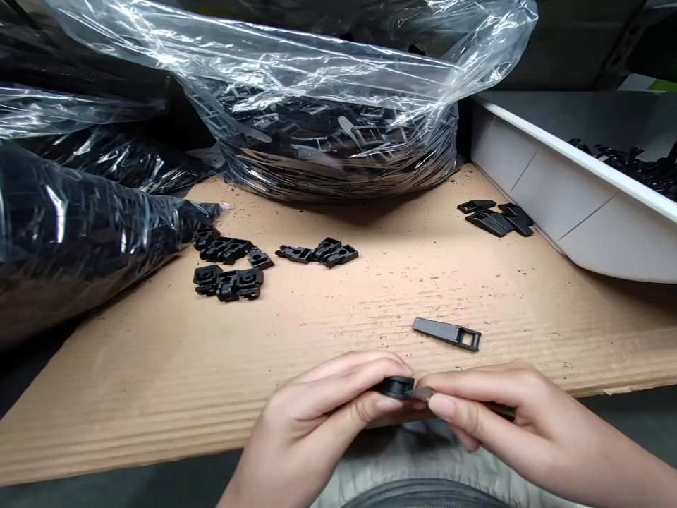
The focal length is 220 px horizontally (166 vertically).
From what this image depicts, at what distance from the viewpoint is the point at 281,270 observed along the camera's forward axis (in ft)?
0.85

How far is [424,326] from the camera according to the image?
18.1cm

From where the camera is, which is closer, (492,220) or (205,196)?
(492,220)

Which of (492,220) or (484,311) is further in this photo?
(492,220)

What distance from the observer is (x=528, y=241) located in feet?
0.76

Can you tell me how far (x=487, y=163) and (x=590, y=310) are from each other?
31.1cm

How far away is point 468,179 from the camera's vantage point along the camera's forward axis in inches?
13.23

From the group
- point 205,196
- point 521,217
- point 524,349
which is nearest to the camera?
point 524,349

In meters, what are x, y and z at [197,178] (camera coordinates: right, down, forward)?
(-0.211, -0.155, 0.403)

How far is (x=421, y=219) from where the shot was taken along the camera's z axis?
282 millimetres

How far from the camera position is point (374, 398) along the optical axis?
12.1 centimetres

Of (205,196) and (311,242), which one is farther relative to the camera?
(205,196)

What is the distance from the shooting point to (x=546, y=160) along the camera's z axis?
207 mm

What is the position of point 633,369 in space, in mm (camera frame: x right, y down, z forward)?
(231, 123, 131)

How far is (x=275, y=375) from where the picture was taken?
0.608 feet

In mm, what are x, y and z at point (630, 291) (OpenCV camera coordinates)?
(293, 51, 168)

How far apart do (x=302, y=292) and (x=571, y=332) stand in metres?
0.25

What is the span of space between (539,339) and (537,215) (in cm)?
19.4

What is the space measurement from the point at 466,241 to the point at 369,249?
11.8cm

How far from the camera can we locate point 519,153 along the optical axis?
24.7 cm

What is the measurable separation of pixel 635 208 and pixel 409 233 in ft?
0.66

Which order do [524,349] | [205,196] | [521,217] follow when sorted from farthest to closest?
[205,196] > [521,217] > [524,349]

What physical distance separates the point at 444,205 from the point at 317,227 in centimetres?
18.2
